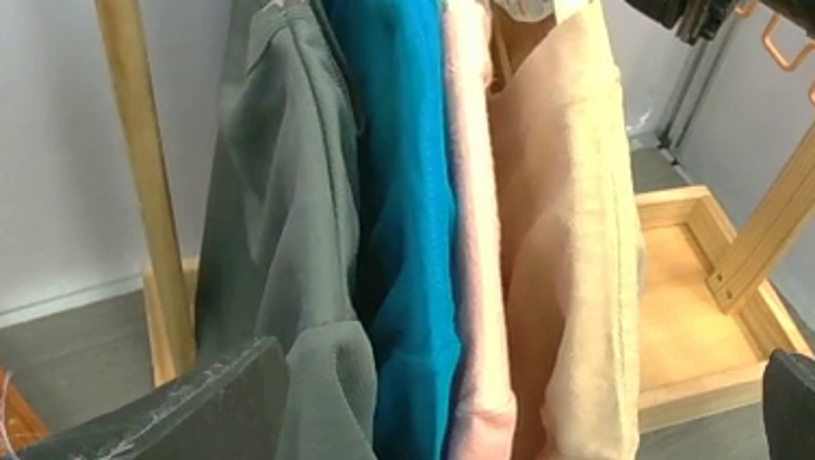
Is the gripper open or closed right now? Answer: The gripper is open.
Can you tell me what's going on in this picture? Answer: Several garments in different colours hang side by side on a wooden rack, with dark gripper fingers showing at the lower edges of the view.
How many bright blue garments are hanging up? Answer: Just one.
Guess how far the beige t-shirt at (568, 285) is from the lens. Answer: roughly 11.9 inches
